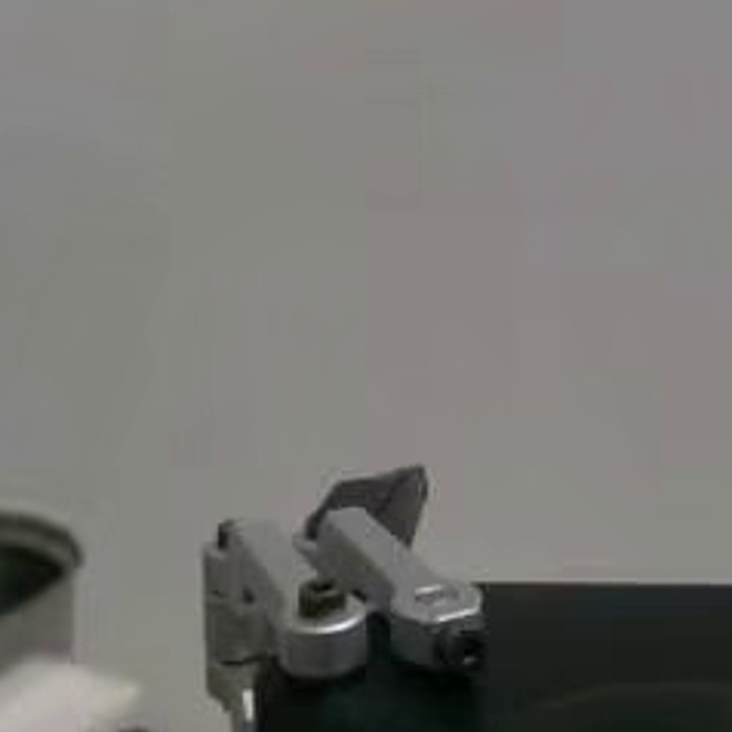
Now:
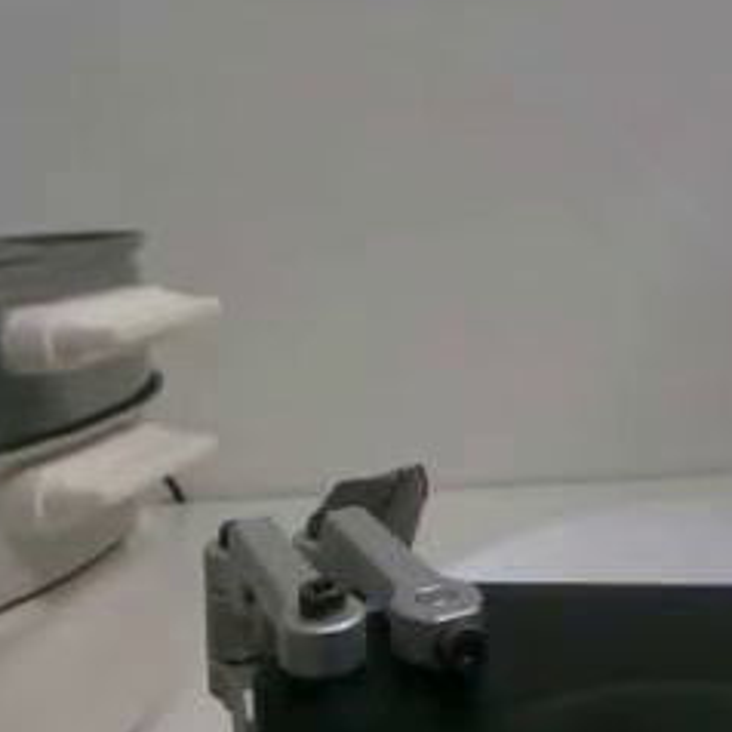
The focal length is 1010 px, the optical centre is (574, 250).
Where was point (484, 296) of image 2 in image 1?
[519, 559]
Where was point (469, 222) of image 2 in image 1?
[507, 473]
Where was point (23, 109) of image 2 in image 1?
[43, 310]
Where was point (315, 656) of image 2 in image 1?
on the gripper
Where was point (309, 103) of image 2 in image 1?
[340, 325]
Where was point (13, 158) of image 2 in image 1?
[28, 362]
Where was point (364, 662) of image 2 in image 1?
on the gripper
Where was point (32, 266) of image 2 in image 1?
out of view
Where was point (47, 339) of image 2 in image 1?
out of view
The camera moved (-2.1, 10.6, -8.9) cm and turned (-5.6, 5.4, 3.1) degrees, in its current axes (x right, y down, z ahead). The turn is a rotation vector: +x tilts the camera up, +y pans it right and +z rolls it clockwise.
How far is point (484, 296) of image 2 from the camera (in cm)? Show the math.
Same point in image 1: (519, 559)
Lens distortion: small
With the camera's turn undone = (519, 559) rotated by (5.6, -5.4, -3.1) degrees = (439, 461)
Parallax in y = 461 - 296 = 165 px
Pixels from centre = 461 - 250 = 211 px
Depth = (focal length · move down - pixels from centre · move ahead) / parallax = (1010 · 10.6 - 211 · (-8.9)) / 165 = (10706 - (-1877.9)) / 165 = 12583.9 / 165 = 76.3 cm
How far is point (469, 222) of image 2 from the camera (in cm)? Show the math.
Same point in image 1: (507, 473)
Lens distortion: small
With the camera's turn undone = (507, 473) rotated by (5.6, -5.4, -3.1) degrees = (422, 379)
Parallax in y = 379 - 222 = 157 px
Pixels from centre = 379 - 250 = 129 px
Depth = (focal length · move down - pixels from centre · move ahead) / parallax = (1010 · 10.6 - 129 · (-8.9)) / 157 = (10706 - (-1148.1)) / 157 = 11854.1 / 157 = 75.5 cm
